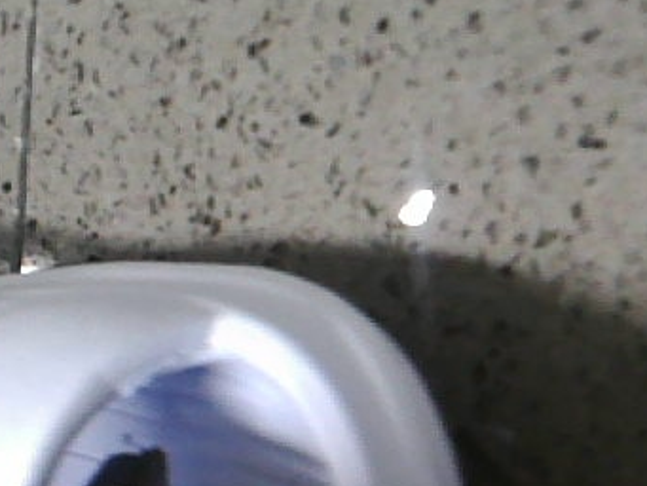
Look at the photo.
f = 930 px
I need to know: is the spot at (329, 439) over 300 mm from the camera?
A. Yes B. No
B
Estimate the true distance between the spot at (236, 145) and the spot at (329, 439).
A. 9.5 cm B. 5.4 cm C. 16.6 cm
B
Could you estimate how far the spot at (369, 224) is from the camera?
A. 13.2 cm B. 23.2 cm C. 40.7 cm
A
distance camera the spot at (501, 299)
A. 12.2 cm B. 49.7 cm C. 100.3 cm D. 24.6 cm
A
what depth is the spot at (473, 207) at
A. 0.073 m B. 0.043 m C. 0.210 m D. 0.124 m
D
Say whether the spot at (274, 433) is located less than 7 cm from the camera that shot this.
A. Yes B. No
B
